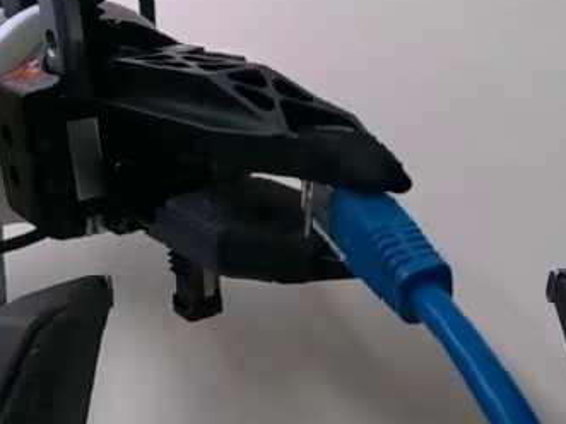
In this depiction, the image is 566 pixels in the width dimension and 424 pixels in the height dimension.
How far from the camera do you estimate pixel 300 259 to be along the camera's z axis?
13.3cm

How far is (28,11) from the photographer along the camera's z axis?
18.4 centimetres

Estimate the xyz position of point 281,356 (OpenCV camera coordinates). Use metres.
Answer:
(-0.001, 0.052, 0.240)

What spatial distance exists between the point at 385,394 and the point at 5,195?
12.8 cm

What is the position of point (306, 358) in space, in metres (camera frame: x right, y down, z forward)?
(0.008, 0.051, 0.235)

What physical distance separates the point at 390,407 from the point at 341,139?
11.6 cm

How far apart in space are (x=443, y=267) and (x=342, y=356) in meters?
0.129

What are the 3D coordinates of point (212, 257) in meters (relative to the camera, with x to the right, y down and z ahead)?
(-0.015, 0.010, 0.141)

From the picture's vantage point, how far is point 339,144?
0.122 m

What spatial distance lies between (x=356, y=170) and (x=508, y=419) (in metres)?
0.049

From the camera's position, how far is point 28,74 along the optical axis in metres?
0.166

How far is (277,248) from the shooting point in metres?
0.134

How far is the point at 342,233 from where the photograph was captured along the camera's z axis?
0.400 ft

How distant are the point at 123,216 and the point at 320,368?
0.314ft

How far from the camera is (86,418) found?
0.295ft

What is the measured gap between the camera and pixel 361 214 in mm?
118

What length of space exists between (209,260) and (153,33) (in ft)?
0.199

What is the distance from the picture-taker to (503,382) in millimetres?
96
